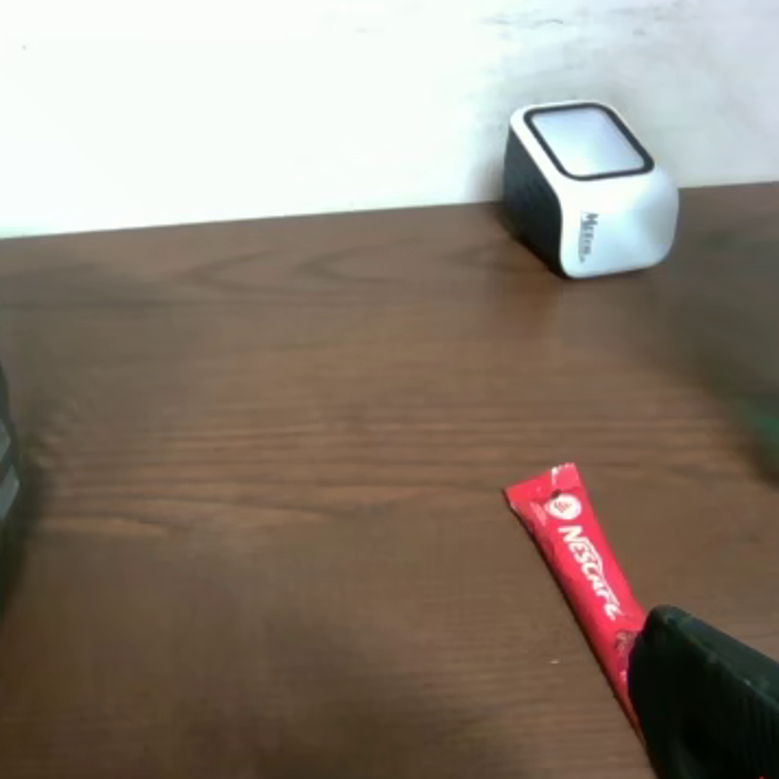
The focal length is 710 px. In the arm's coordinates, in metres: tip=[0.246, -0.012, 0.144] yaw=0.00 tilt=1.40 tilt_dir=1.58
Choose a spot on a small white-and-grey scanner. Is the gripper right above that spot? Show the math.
Small white-and-grey scanner: pixel (592, 199)
Spot straight below the gripper: below the picture
Error right in the picture ≈ 0.193 m
Error up in the picture ≈ 0.384 m
Picture right, in the arm's axes = (cos(yaw), sin(yaw)) = (cos(0.00), sin(0.00)) = (1.000, 0.000)
Picture up, in the arm's axes = (-sin(yaw), cos(yaw)) = (0.000, 1.000)
Move = error right * picture right + error up * picture up = 0.193 * (1.000, 0.000) + 0.384 * (0.000, 1.000) = (0.193, 0.384) m
Target = tip + move = (0.246, -0.012) + (0.193, 0.384) = (0.439, 0.372) m
Distance to move = sqrt(0.193^2 + 0.384^2) = 0.430 m
Lined up (within 0.02 m)? 0.430 >= 0.02, so no
